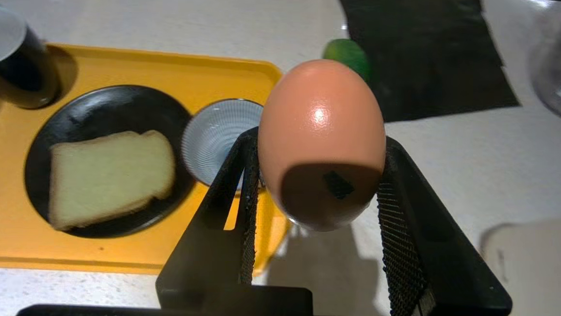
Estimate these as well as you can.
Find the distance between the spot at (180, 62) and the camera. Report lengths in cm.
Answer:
45.7 centimeters, roughly.
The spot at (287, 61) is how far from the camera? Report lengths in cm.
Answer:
Estimated at 47.8 centimeters.
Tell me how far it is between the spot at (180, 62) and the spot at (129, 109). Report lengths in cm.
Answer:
Around 10.2 centimeters, point to point.
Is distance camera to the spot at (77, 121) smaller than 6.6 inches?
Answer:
no
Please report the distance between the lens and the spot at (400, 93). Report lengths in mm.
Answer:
The camera is 469 millimeters from the spot at (400, 93).
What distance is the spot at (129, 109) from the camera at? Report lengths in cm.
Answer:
The spot at (129, 109) sits about 41.1 centimeters away.
